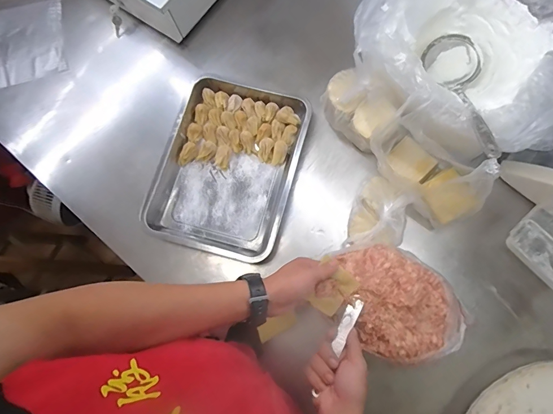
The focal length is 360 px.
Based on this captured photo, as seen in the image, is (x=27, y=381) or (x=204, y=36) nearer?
(x=27, y=381)

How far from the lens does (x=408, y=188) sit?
608 millimetres

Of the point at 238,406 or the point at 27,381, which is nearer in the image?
the point at 27,381

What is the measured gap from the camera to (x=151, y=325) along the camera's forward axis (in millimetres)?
432

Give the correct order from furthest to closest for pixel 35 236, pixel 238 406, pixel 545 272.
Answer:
pixel 35 236 → pixel 545 272 → pixel 238 406

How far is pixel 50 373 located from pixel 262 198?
46.7 cm

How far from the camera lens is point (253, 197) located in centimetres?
71.6

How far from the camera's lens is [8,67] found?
2.654ft

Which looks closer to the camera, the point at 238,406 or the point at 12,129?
the point at 238,406

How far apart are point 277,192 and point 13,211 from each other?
47.41 inches

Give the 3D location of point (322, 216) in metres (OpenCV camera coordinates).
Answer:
(0.090, 0.019, 0.696)

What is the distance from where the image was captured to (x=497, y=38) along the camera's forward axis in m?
0.591

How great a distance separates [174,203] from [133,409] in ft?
1.519

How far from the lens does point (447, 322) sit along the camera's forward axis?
57.0 cm

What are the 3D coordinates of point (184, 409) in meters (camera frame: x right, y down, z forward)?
(-0.082, 0.182, 0.332)

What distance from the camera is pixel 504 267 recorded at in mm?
647

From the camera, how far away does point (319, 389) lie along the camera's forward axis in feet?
1.619

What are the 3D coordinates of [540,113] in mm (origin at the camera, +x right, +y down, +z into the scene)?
(385, -137, 498)

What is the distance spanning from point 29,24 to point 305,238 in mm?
785

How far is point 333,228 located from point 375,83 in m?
0.271

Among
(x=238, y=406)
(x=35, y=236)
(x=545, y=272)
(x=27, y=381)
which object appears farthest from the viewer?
(x=35, y=236)

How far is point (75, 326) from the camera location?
0.383 metres

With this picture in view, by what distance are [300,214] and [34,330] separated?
0.456 metres
